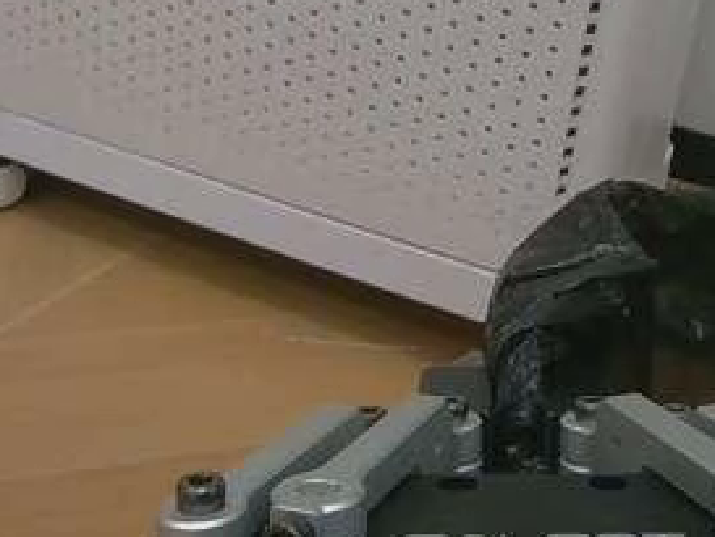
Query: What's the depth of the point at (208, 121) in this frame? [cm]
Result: About 77.2 centimeters.
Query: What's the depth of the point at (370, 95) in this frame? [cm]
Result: About 69.4 centimeters.
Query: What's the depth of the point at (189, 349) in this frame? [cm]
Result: About 77.8 centimeters.
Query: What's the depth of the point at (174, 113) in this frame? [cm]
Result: About 78.4 centimeters.
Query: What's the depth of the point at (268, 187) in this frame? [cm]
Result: About 76.9 centimeters.
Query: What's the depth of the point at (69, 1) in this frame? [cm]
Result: About 78.9 centimeters.
